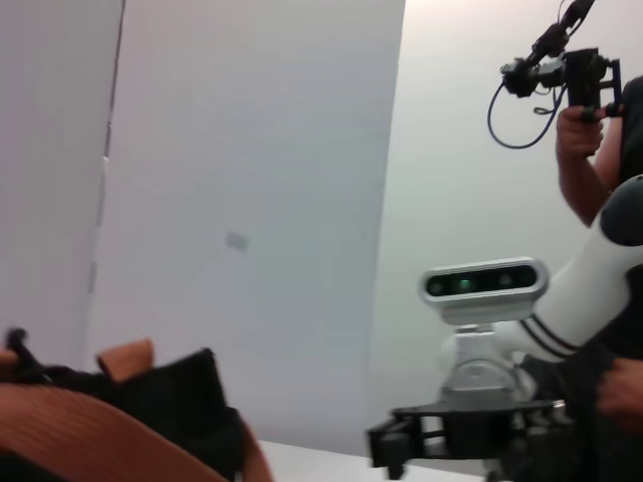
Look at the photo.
distance camera the point at (59, 184)
(in centimeters) Use a full sentence. Answer: The point at (59, 184) appears at a camera distance of 78.6 cm.
Judging by depth only, is the point at (557, 204) nearer to the viewer than the point at (128, 39)? Reply YES or NO. Answer: NO.
distance from camera to the point at (469, 143)? (in centimeters) Use a full sentence. Answer: Judging by eye, the point at (469, 143) is 218.1 cm from the camera.
How much is the distance from the point at (59, 184) to the point at (469, 143)? (in centimeters) Use a full sentence. Answer: The point at (469, 143) lies at a distance from the point at (59, 184) of about 167.0 cm.
how far away is the point at (82, 258) from the camera in this shot
(in centimeters) Use a full sentence. Answer: From the viewpoint of this photo, the point at (82, 258) is 86.9 cm away.
How far do you reckon the point at (222, 17) is from the point at (557, 204)? (in centimeters) Use a full sentence. Answer: In the real scene, the point at (222, 17) and the point at (557, 204) are separated by 163.8 cm, point to point.
